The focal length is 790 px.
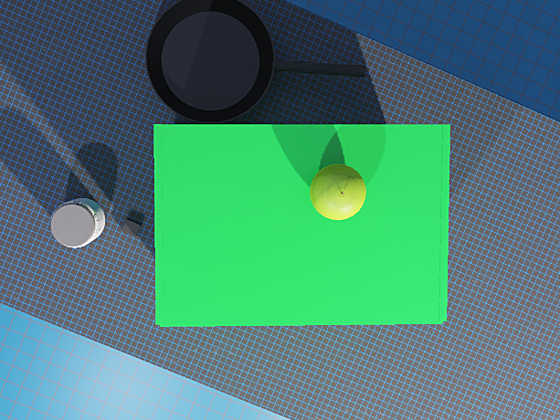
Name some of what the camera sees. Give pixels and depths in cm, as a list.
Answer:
- jar (77, 222): 137.8 cm
- pan (218, 58): 148.9 cm
- block (132, 227): 148.0 cm

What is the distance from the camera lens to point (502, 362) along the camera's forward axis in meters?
1.580

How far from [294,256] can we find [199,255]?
13.6 cm

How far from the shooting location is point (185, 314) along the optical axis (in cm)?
112.3

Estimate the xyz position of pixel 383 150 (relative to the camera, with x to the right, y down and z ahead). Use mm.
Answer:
(147, -85, 1128)

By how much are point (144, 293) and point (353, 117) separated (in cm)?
52.9

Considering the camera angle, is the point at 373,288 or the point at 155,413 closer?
the point at 373,288

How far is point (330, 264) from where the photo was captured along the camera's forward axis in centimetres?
113.4

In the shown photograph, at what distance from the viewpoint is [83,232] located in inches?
54.33

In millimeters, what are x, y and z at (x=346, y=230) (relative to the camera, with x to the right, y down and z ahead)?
(96, 30, 1132)

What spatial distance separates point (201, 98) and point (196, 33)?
4.80 inches

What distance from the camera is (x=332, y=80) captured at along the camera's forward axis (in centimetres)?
151.3

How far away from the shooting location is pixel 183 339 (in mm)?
1526

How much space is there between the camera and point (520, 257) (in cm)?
156.7

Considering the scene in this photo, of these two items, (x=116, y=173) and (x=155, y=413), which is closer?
(x=116, y=173)

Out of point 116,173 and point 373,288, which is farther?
point 116,173

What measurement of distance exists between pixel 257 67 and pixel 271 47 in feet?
0.183

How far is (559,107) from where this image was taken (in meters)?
2.410
